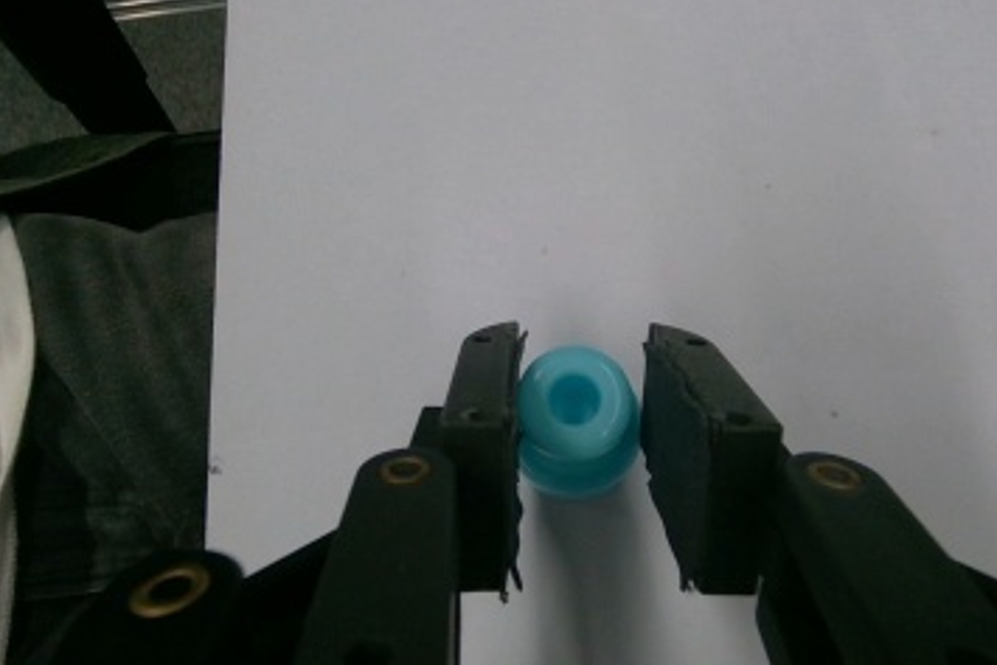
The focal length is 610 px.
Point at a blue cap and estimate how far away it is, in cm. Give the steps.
Location: (577, 405)
Edge pixels: (577, 346), (577, 498)
Apparent size = 498 - 346 = 152 px
Physical size ≈ 2.3 cm
Depth = focal length × physical size / apparent size = 610 × 2.3 / 152 = 9.2 cm
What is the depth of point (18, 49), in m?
0.345
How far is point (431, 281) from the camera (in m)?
0.140
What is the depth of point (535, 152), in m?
0.148
